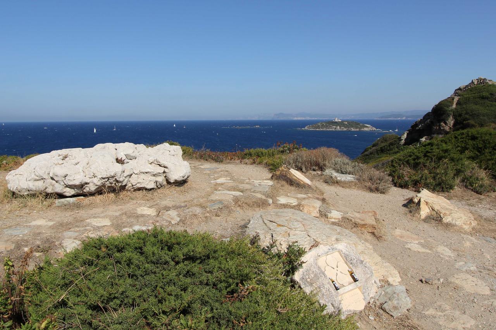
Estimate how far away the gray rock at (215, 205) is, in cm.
579.3
